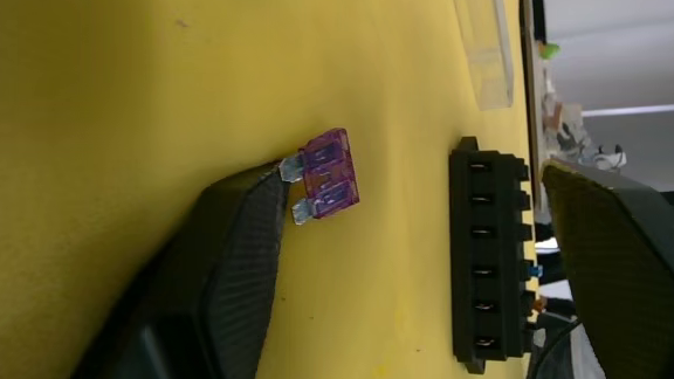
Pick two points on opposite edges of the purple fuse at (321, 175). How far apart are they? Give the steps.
Actual size ~ 1.7 cm
Edges: (314, 139), (329, 215)
Size in pixels = sqrt((329 - 314)**2 + (215 - 139)**2) = 77 px
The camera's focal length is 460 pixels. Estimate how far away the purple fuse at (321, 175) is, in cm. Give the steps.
Distance = focal length * actual size / size in pixels = 460 * 1.7 / 77 = 10.2 cm
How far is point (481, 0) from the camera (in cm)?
25.2
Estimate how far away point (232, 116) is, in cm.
8.2
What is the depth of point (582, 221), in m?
0.081
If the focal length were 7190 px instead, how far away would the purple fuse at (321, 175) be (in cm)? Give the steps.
Distance = focal length * actual size / size in pixels = 7190 * 1.7 / 77 = 158.7 cm
